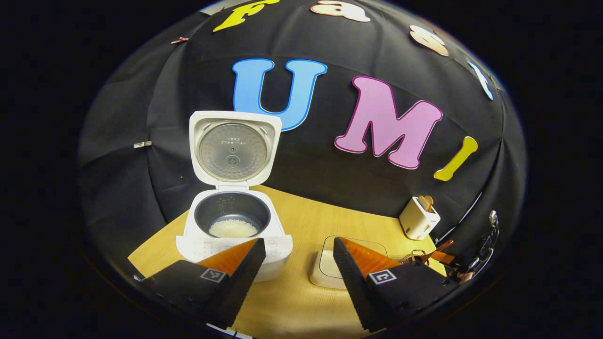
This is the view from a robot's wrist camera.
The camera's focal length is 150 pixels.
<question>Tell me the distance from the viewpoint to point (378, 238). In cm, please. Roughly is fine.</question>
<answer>54</answer>
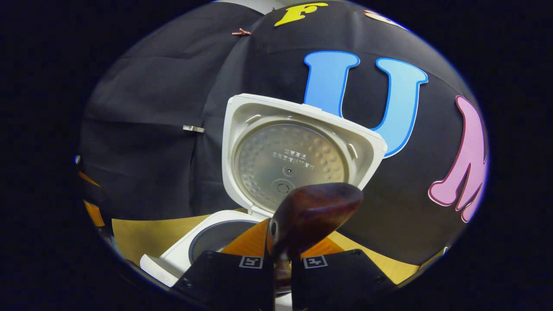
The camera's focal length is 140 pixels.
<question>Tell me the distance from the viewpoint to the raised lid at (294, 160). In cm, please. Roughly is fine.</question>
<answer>20</answer>
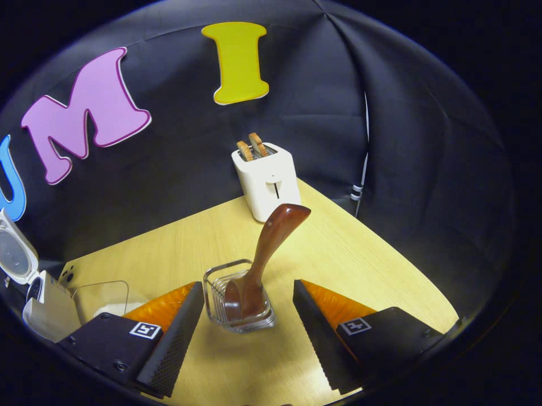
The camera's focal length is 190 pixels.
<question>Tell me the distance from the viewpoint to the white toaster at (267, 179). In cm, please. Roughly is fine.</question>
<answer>38</answer>
